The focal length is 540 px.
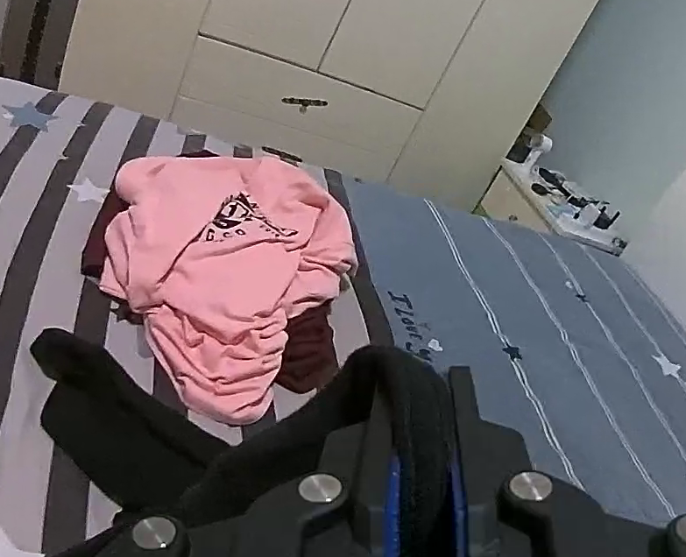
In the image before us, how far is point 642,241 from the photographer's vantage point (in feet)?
5.26

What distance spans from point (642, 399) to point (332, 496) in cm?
106.6

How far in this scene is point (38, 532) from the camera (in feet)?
1.23

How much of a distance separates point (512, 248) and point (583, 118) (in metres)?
1.16

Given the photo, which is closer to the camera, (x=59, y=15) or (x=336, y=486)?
(x=336, y=486)

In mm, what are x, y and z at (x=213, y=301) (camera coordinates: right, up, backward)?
(-147, -27, -605)

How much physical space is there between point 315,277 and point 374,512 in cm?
65.2

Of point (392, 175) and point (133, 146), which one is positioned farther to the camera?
point (392, 175)

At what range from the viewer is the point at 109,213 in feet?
2.26

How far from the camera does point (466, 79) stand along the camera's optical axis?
1.70 m

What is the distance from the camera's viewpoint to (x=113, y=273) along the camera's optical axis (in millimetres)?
627

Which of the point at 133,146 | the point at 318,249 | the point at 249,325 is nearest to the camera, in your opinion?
the point at 249,325

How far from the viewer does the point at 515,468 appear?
0.08 meters

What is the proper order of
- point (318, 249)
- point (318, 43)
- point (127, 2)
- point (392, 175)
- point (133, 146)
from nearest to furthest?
point (318, 249)
point (133, 146)
point (127, 2)
point (318, 43)
point (392, 175)

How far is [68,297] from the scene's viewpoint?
589 millimetres

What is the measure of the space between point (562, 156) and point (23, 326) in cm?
211.3

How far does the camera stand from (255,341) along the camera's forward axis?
1.965 feet

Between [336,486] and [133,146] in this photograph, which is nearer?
[336,486]

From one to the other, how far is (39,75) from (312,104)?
0.93 m

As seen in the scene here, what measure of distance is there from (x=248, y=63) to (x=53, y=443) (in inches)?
52.38

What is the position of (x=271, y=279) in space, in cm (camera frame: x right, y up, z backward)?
(-8.8, -0.2, -65.9)

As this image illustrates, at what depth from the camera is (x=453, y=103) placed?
1749mm

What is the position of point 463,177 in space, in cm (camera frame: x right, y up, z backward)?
(43.9, 37.3, -194.6)
